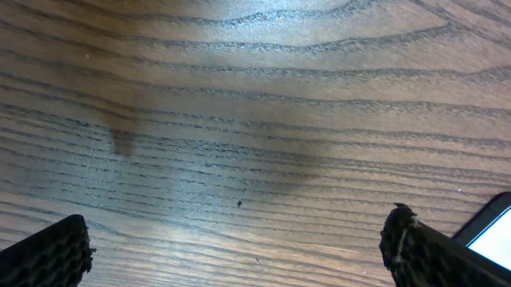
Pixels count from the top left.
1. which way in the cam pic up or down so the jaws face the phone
down
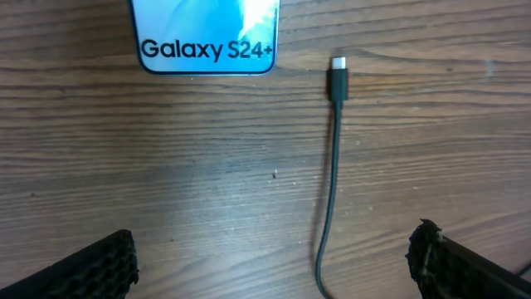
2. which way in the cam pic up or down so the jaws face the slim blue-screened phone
up
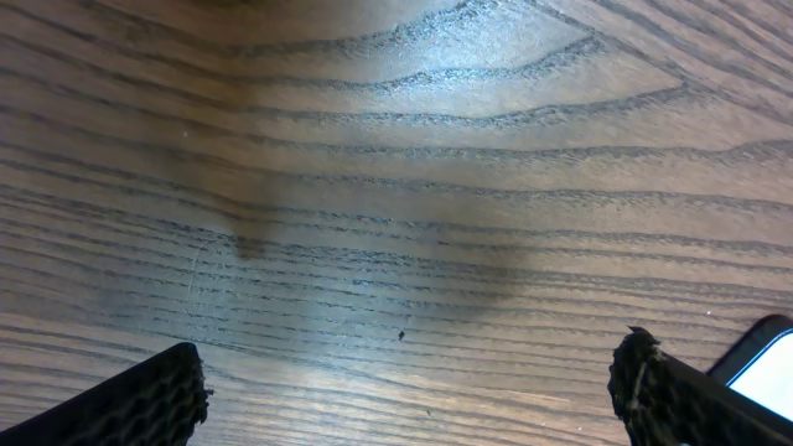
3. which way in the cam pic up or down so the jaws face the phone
down
